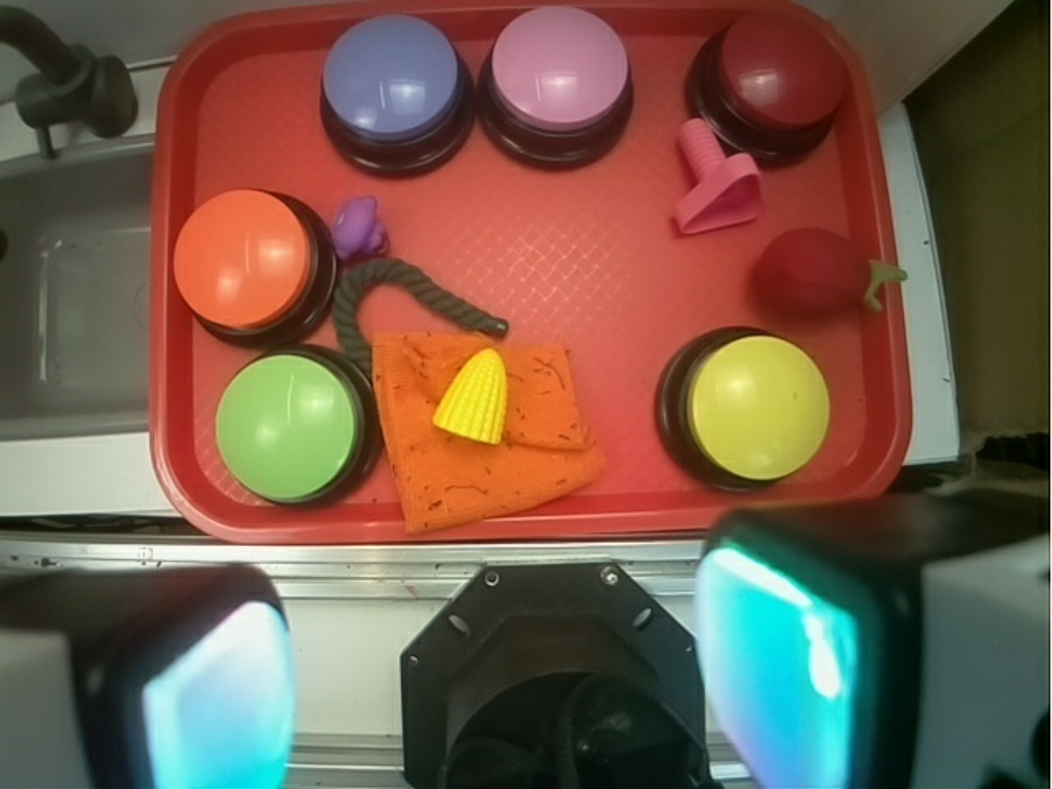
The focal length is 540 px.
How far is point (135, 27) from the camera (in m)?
0.281
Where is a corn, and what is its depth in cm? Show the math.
Position in the image: (474, 401)
Edges: (464, 438), (489, 349)
Span in the image = √((489 - 464)² + (438 - 349)²) = 92 px
Actual span ≈ 4.4 cm
Distance from the camera = focal length × actual span / span in the image = 540 × 4.4 / 92 = 25.8 cm
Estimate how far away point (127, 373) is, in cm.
28.9
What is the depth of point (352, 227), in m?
0.269
